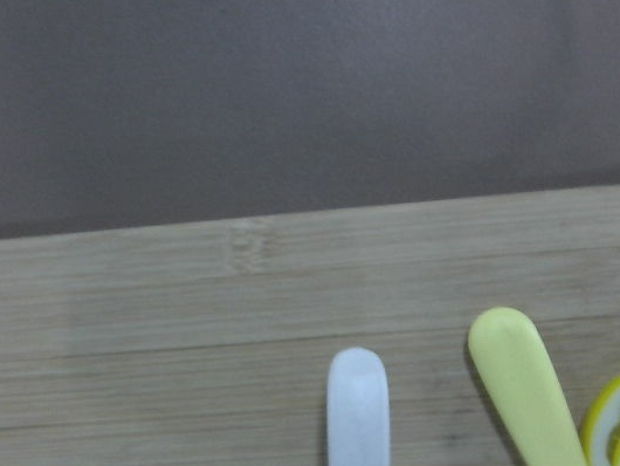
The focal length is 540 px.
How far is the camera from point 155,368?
0.598 ft

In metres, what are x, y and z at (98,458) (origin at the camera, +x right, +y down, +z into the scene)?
(-0.070, 0.075, 0.182)

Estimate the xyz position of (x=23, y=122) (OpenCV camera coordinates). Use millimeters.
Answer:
(-108, -42, 204)

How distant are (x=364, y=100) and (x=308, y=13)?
0.039 m

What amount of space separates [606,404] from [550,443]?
0.021 m

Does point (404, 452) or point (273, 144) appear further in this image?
point (273, 144)

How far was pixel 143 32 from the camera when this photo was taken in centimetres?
20.3

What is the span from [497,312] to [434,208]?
0.038 m

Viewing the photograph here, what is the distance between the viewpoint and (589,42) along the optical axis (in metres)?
0.196

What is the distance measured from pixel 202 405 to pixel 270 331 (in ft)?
0.109

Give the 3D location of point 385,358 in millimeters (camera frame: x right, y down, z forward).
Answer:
(25, 41, 179)

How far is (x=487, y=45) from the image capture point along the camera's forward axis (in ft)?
0.649

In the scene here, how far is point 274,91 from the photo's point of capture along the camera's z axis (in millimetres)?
201

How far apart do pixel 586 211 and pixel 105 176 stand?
17.0 centimetres

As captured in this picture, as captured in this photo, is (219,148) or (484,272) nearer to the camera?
(484,272)

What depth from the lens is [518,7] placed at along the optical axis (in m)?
0.198

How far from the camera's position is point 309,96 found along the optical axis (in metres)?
0.200

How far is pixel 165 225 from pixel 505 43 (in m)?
0.139

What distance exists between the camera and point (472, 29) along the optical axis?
0.650ft

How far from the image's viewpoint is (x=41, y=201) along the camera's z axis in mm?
203
